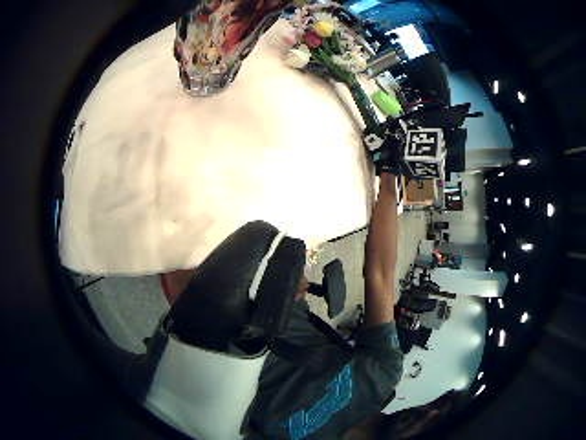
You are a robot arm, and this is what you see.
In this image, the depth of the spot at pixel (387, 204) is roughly 32.4 cm.
